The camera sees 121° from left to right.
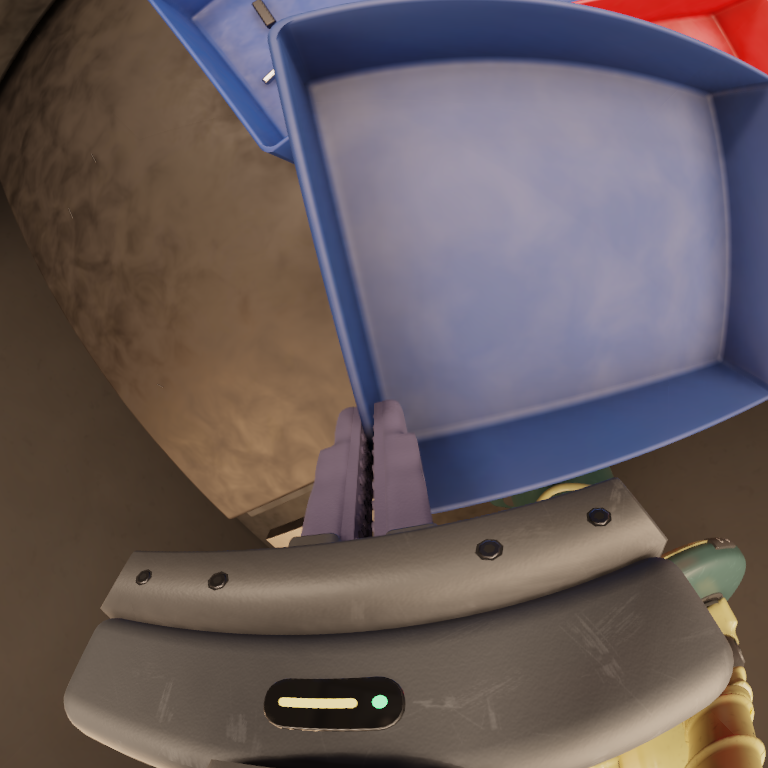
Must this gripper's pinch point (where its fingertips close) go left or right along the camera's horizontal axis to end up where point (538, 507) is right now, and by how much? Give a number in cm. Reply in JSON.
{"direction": "right", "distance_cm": 3.3}

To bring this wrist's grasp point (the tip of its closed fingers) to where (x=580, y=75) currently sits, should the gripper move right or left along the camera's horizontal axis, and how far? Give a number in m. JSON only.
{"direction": "right", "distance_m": 0.105}

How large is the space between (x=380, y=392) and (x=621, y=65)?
0.744ft

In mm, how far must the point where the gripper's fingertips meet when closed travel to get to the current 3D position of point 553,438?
95

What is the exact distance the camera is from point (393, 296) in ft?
0.547

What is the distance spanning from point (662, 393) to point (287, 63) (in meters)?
0.250

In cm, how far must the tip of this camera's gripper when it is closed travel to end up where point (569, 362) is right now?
11.6

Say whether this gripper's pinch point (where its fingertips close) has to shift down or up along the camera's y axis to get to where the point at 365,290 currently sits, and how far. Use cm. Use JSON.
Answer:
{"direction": "up", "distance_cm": 6.1}

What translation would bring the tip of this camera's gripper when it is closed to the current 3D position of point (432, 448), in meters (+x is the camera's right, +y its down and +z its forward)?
(0.030, 0.017, 0.038)

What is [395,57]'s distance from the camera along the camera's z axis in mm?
112

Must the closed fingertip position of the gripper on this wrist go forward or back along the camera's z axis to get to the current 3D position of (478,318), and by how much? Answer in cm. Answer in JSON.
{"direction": "forward", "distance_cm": 2.1}

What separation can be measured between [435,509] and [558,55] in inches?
8.86

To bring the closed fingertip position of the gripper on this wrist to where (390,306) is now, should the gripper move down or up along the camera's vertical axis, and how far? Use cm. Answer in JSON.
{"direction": "up", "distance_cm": 5.4}

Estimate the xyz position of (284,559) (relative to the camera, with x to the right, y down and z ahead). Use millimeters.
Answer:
(-19, 33, 61)

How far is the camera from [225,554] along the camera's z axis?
0.210 ft

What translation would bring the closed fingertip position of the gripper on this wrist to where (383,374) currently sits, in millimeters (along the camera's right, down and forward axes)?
(4, -22, 31)

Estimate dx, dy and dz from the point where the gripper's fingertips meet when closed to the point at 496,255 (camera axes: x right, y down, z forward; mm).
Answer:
(58, -78, 8)

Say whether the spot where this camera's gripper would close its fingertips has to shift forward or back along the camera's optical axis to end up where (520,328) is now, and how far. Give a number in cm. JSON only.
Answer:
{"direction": "forward", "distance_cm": 2.3}

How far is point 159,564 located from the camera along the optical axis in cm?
6.2

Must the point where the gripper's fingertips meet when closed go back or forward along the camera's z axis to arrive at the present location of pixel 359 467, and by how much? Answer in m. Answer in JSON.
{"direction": "back", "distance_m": 0.042}
